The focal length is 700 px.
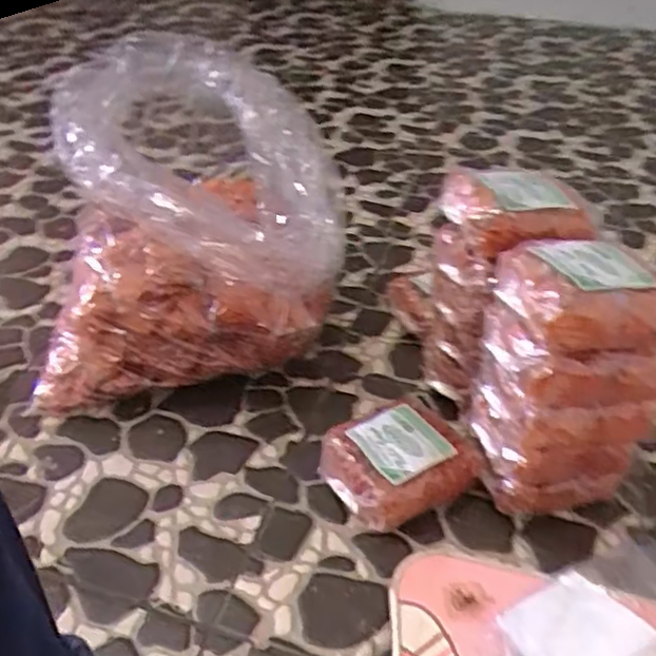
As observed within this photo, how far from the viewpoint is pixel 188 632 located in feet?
2.158

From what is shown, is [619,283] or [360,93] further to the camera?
[360,93]

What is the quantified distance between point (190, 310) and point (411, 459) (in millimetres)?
300

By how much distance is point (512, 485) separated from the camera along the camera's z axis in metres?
0.738

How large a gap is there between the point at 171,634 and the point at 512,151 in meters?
1.055

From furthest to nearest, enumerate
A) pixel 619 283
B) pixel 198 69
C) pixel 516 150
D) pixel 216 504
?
pixel 516 150 → pixel 198 69 → pixel 216 504 → pixel 619 283

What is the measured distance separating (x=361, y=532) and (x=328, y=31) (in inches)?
46.03

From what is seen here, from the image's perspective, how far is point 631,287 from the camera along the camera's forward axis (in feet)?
2.070

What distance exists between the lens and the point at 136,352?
819 millimetres

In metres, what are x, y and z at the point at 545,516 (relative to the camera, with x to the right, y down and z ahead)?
(0.242, 0.209, 0.780)

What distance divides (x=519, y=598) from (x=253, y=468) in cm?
32.2

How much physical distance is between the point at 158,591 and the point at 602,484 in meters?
0.480

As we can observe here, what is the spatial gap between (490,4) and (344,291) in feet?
2.704

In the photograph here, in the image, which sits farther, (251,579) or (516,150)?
(516,150)

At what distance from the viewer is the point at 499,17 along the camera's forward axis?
4.928 ft

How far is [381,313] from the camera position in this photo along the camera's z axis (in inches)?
39.47

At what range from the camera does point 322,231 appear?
786mm

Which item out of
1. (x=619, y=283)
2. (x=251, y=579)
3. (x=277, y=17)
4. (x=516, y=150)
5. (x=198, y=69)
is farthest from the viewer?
(x=277, y=17)

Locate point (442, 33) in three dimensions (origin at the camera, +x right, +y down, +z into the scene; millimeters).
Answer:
(242, -623, 1484)

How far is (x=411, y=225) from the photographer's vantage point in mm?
1173

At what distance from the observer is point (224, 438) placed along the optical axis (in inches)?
32.95

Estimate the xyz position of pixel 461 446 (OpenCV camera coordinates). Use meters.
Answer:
(0.147, 0.131, 0.774)
